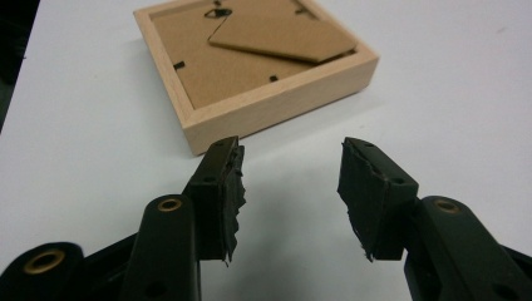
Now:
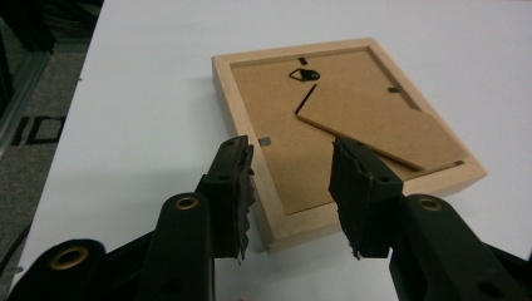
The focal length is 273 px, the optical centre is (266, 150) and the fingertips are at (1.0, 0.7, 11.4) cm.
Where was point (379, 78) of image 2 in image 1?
[287, 5]
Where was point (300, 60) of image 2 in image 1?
[215, 3]
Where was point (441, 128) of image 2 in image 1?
[335, 29]
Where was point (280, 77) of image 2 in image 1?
[196, 18]
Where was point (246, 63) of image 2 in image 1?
[164, 12]
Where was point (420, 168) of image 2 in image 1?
[315, 60]
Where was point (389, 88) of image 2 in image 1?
[295, 11]
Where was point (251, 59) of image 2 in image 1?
[169, 8]
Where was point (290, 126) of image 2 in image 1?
[204, 51]
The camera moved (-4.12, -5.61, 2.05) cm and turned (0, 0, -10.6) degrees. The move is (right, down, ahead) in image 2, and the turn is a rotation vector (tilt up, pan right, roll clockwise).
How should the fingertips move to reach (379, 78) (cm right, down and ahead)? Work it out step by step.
Match in image 1: (287, 5)
Lens distortion: small
With the camera's turn undone = (287, 5) rotated by (0, 0, 10.6) degrees = (313, 11)
Disparity in y = 11 − 78 = -67 px
Pixels from centre = 11 − 150 = -139 px
Depth = (focal length × move down − pixels from centre × move ahead) / disparity = (273 × (-5.61) − (-139) × 2.05) / (-67) = (-1531.53 − (-284.95)) / (-67) = -1246.58 / (-67) = 18.6 cm
Right of the camera = (x − centre x) × depth / focal length = (379 − 266) × 18.6 / 273 = 7.7 cm
Down from the camera = (y − centre y) × depth / focal length = (78 − 150) × 18.6 / 273 = -4.9 cm
From the fingertips = (right, down, depth) − fingertips = (7.7, -4.9, 18.6) − (1.0, 0.7, 11.4) = (6.7, -5.6, 7.2) cm
Between the fingers? no
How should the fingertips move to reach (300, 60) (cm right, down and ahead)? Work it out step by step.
Match in image 1: (215, 3)
Lens distortion: small
With the camera's turn undone = (215, 3) rotated by (0, 0, 10.6) degrees = (243, -4)
Disparity in y = -4 − 60 = -64 px
Pixels from centre = -4 − 150 = -154 px
Depth = (focal length × move down − pixels from centre × move ahead) / disparity = (273 × (-5.61) − (-154) × 2.05) / (-64) = (-1531.53 − (-315.7)) / (-64) = -1215.83 / (-64) = 19.0 cm
Right of the camera = (x − centre x) × depth / focal length = (300 − 266) × 19.0 / 273 = 2.4 cm
Down from the camera = (y − centre y) × depth / focal length = (60 − 150) × 19.0 / 273 = -6.3 cm
From the fingertips = (right, down, depth) − fingertips = (2.4, -6.3, 19.0) − (1.0, 0.7, 11.4) = (1.4, -7.0, 7.6) cm
Between the fingers? no
